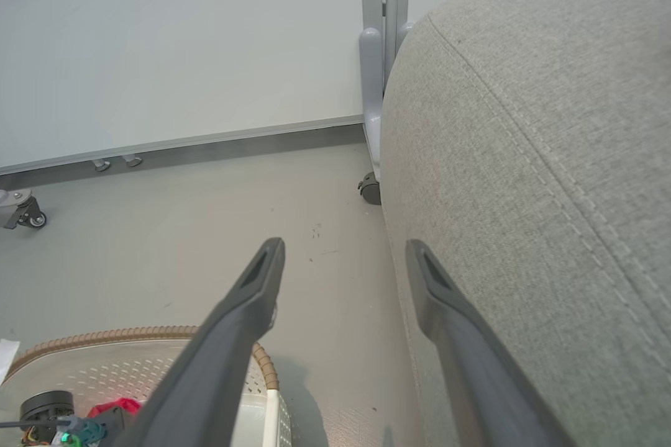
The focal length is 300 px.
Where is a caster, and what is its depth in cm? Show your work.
Pixel: (370, 184)
Endpoints: (367, 173), (370, 204)
Span in the image = sqrt((370 - 367)**2 + (204 - 173)**2) = 31 px
Real span ~ 5.9 cm
Distance from the camera = focal length * real span / span in the image = 300 * 5.9 / 31 = 57.1 cm
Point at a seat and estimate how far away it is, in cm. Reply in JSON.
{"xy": [556, 217], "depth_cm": 11.7}
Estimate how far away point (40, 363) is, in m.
0.301
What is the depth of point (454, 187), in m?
0.173
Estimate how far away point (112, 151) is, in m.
0.696
